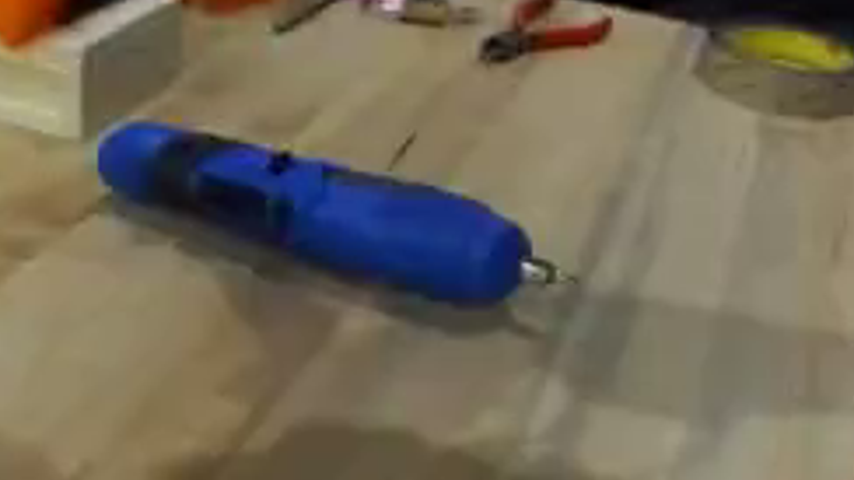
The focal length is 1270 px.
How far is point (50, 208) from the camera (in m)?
0.602
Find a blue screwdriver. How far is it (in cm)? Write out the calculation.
Pixel: (400, 232)
Edges: (103, 147), (560, 280)
Apparent size = sqrt((560 - 103)**2 + (280 - 147)**2) = 476 px
True size ~ 21.9 cm
Depth = focal length * true size / apparent size = 1270 * 21.9 / 476 = 58.4 cm
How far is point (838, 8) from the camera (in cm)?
179.3
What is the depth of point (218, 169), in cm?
57.5
